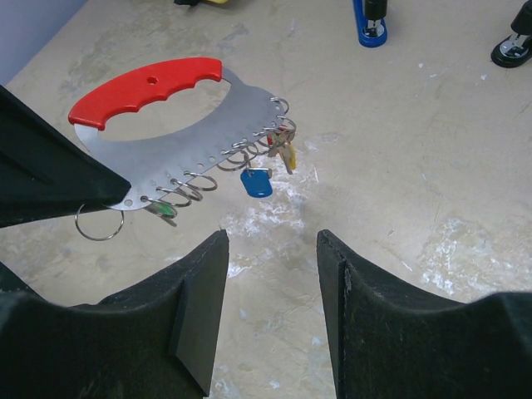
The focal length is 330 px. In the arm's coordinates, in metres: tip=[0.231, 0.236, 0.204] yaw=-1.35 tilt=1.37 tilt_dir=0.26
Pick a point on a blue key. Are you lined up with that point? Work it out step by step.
Blue key: at (255, 178)
Going straight down, the gripper lands at: (313, 306)
Gap right in the image ≈ -0.025 m
Gap up in the image ≈ 0.074 m
Image right, in the arm's axes = (cos(yaw), sin(yaw)) = (cos(-1.35), sin(-1.35)) = (0.219, -0.976)
Image up, in the arm's axes = (-sin(yaw), cos(yaw)) = (0.976, 0.219)
Move = gap right × image right + gap up × image up = -0.025 × (0.219, -0.976) + 0.074 × (0.976, 0.219) = (0.067, 0.041) m
Target = tip + move = (0.231, 0.236) + (0.067, 0.041) = (0.298, 0.277) m
Length of the move = √(0.067² + 0.041²) = 0.079 m
Lined up (within 0.02 m)? 0.079 ≥ 0.02, so no
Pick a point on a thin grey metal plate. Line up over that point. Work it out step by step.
Thin grey metal plate: at (148, 162)
Going straight down, the gripper lands at: (313, 306)
Gap right in the image ≈ -0.074 m
Gap up in the image ≈ 0.055 m
Image right, in the arm's axes = (cos(yaw), sin(yaw)) = (cos(-1.35), sin(-1.35)) = (0.219, -0.976)
Image up, in the arm's axes = (-sin(yaw), cos(yaw)) = (0.976, 0.219)
Move = gap right × image right + gap up × image up = -0.074 × (0.219, -0.976) + 0.055 × (0.976, 0.219) = (0.037, 0.084) m
Target = tip + move = (0.231, 0.236) + (0.037, 0.084) = (0.268, 0.320) m
Length of the move = √(0.037² + 0.084²) = 0.092 m
Already lined up (within 0.02 m)? 0.092 ≥ 0.02, so no
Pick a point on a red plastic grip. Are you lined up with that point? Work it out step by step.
Red plastic grip: at (154, 82)
Going straight down, the gripper lands at: (313, 306)
Gap right in the image ≈ -0.080 m
Gap up in the image ≈ 0.122 m
Image right, in the arm's axes = (cos(yaw), sin(yaw)) = (cos(-1.35), sin(-1.35)) = (0.219, -0.976)
Image up, in the arm's axes = (-sin(yaw), cos(yaw)) = (0.976, 0.219)
Move = gap right × image right + gap up × image up = -0.080 × (0.219, -0.976) + 0.122 × (0.976, 0.219) = (0.102, 0.105) m
Target = tip + move = (0.231, 0.236) + (0.102, 0.105) = (0.333, 0.341) m
Length of the move = √(0.102² + 0.105²) = 0.146 m
Lined up (within 0.02 m)? 0.146 ≥ 0.02, so no
